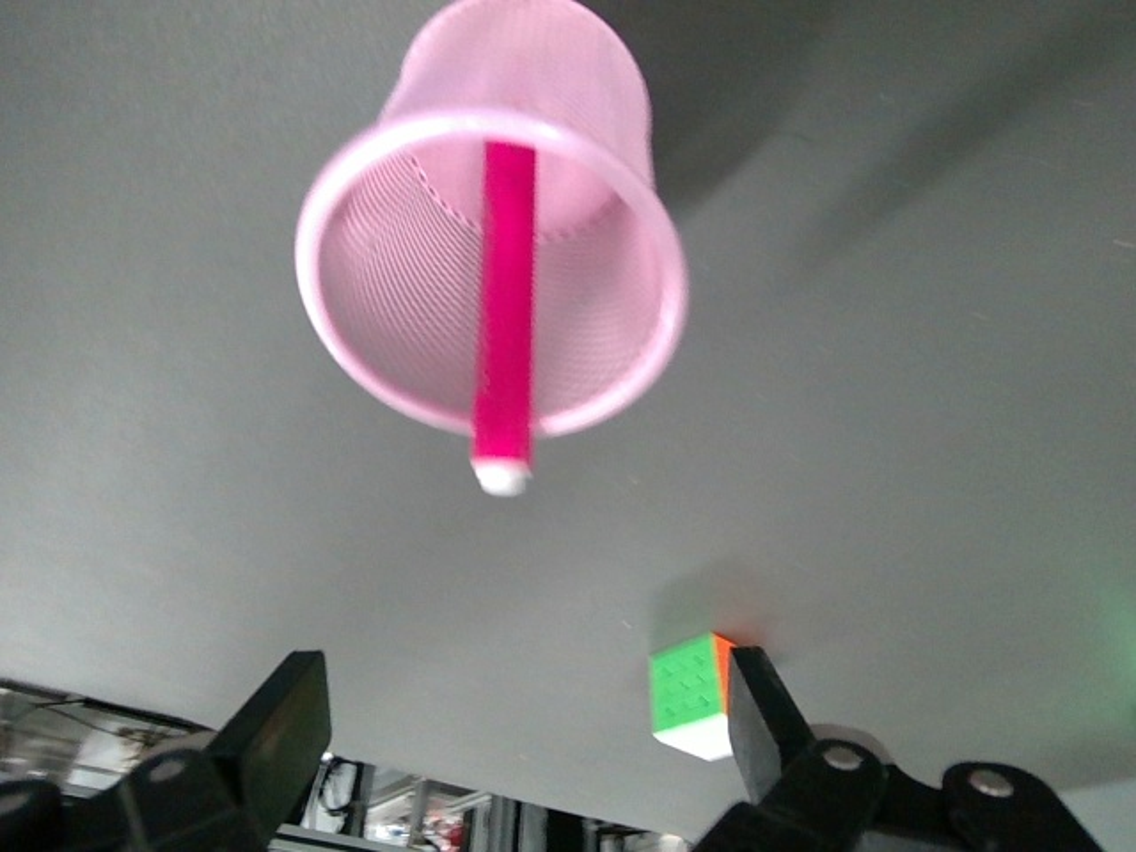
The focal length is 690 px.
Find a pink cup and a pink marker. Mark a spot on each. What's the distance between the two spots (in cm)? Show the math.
Pink cup: at (400, 267), depth ≈ 20.0 cm
Pink marker: at (504, 315), depth ≈ 16.6 cm
Offset in the image plane ≈ 3.9 cm
Depth offset = 20.0 - 16.6 = 3.4 cm
Straight-line distance = sqrt(offset in the image plane^2 + depth offset^2) = sqrt(3.9^2 + 3.4^2) = 5.2 cm
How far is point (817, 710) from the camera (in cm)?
56.9
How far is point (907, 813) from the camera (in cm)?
9.9
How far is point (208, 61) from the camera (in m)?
0.213
